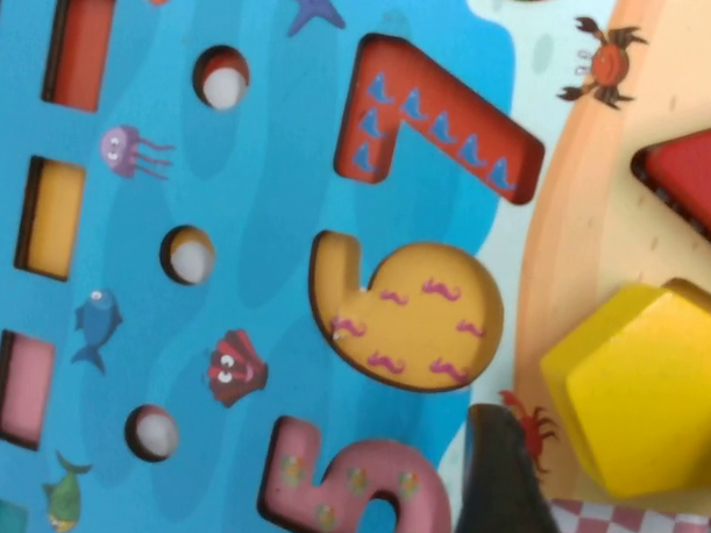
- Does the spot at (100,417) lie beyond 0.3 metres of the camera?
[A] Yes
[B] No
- B
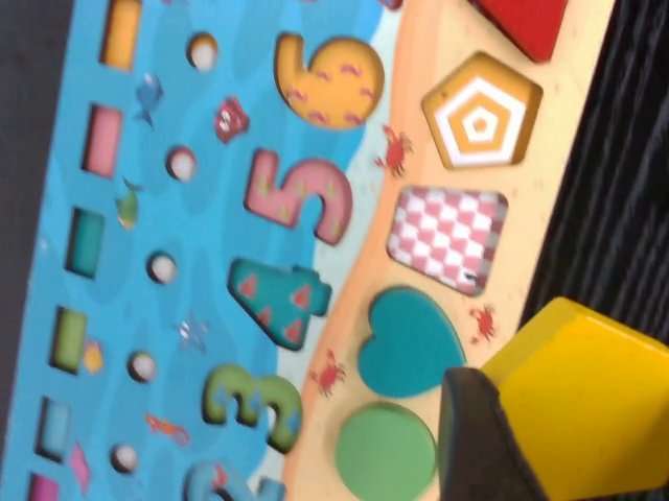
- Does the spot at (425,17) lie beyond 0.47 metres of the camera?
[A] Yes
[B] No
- B
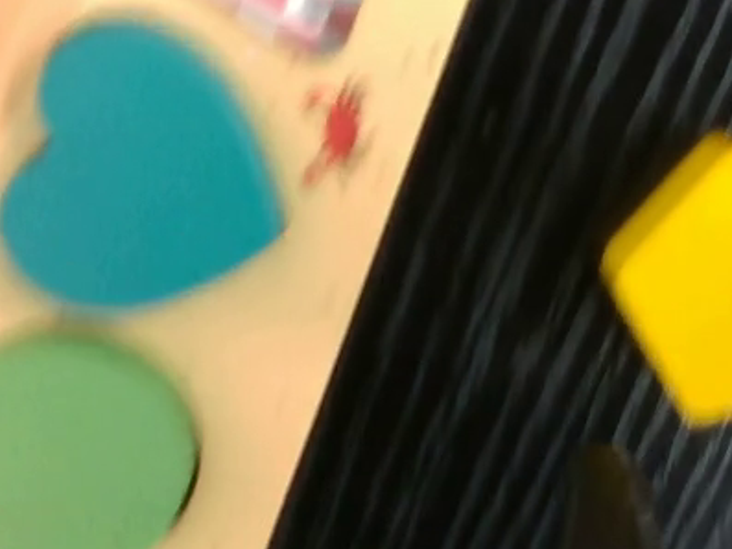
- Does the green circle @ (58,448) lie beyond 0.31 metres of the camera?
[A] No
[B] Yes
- A
